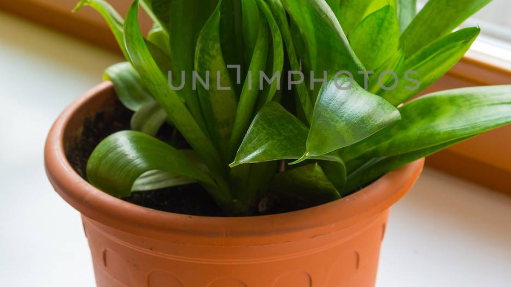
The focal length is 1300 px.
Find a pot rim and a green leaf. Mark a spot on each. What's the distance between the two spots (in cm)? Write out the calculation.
Pot rim: pixel (207, 225), depth ≈ 56.1 cm
Green leaf: pixel (197, 0), depth ≈ 59.0 cm
Difference in the image plane ≈ 9.9 cm
Depth difference = 59.0 − 56.1 = 2.9 cm
Straight-line distance = √(difference in the image plane² + depth difference²) = √(9.9² + 2.9²) = 10.3 cm
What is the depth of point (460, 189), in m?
0.861
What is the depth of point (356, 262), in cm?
61.3
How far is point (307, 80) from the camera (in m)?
0.601
